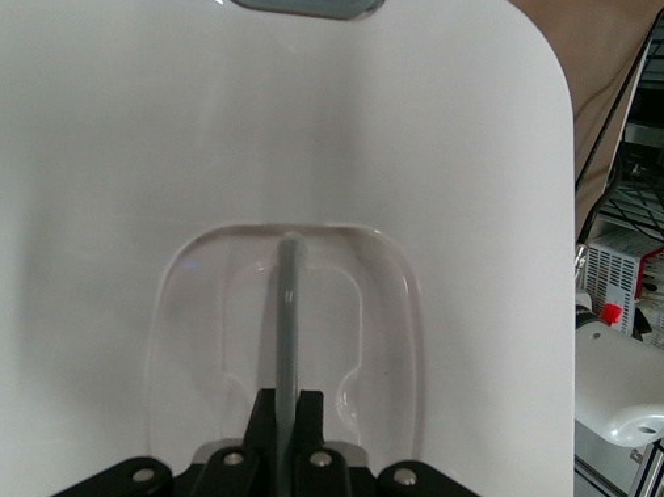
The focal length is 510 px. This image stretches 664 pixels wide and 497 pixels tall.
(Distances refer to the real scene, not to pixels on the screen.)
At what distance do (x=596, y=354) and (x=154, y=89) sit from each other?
0.526m

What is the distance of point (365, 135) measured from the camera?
0.194 meters

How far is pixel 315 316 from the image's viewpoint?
193 mm

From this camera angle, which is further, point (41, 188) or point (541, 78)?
point (541, 78)

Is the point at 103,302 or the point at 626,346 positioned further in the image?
the point at 626,346

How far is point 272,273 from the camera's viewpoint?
18.1 centimetres

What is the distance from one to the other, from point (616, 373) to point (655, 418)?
5.0 cm

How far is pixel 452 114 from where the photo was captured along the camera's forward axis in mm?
200

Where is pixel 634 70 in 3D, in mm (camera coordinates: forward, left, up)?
(646, -387, 229)

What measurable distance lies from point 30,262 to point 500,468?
195 mm

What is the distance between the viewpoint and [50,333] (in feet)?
0.552

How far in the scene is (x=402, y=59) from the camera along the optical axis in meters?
0.190

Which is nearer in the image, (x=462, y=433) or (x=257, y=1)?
(x=257, y=1)

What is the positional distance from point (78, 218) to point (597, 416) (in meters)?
0.537

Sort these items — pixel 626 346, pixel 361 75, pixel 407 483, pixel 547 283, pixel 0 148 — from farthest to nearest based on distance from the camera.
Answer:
pixel 626 346 > pixel 547 283 > pixel 361 75 > pixel 0 148 > pixel 407 483

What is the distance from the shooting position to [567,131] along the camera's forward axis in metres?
0.204

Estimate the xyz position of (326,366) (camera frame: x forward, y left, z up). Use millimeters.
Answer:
(195, 2, -45)

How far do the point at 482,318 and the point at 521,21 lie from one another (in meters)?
0.118

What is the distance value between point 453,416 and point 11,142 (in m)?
0.192

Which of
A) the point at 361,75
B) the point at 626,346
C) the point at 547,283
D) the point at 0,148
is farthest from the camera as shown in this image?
the point at 626,346

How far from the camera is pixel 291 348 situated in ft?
0.522

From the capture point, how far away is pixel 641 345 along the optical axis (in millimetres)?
527

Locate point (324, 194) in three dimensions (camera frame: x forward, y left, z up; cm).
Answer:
(19.5, 0.3, 2.1)
